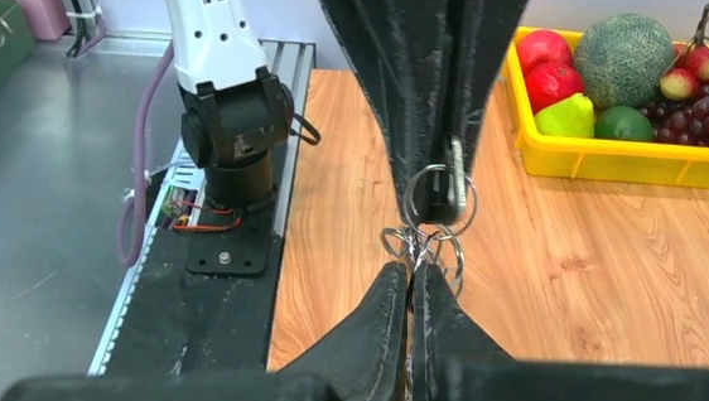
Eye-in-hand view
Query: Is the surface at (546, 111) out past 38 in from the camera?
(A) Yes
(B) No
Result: B
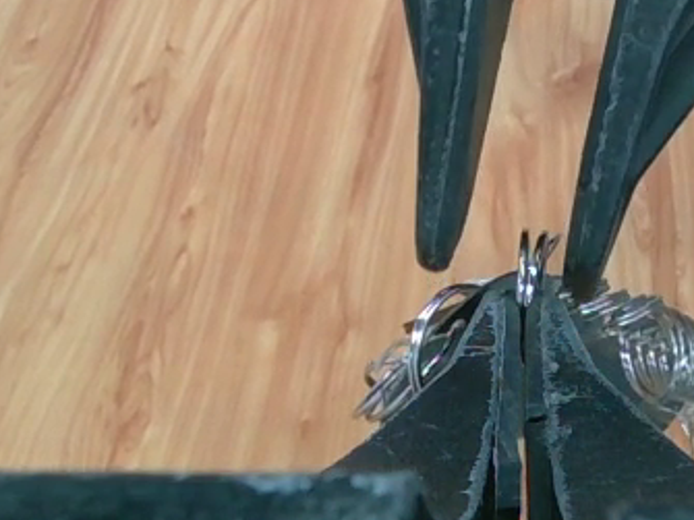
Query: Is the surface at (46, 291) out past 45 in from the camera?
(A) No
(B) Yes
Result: A
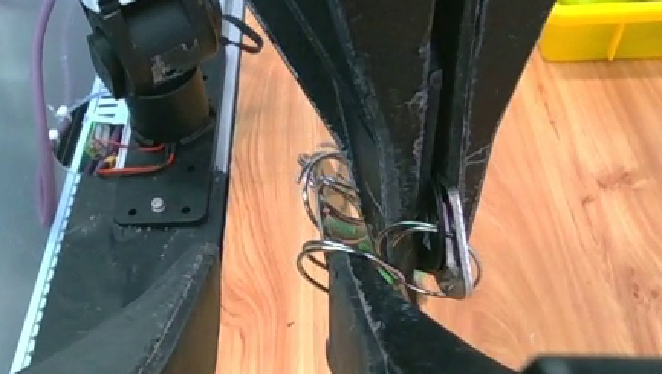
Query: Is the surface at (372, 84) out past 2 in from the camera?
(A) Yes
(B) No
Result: A
